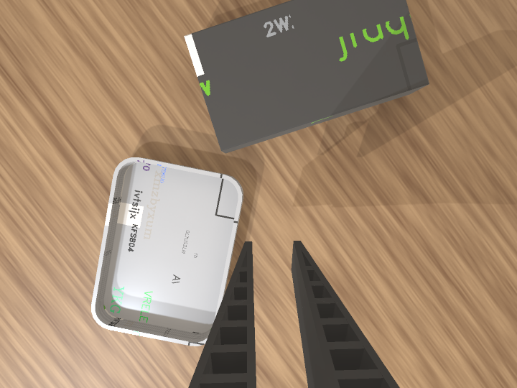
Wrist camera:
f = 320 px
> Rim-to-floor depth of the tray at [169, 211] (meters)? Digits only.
0.010
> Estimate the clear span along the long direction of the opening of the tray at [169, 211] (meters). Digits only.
0.087
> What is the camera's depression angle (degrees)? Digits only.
86
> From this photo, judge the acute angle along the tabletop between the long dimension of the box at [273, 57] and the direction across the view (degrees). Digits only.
18
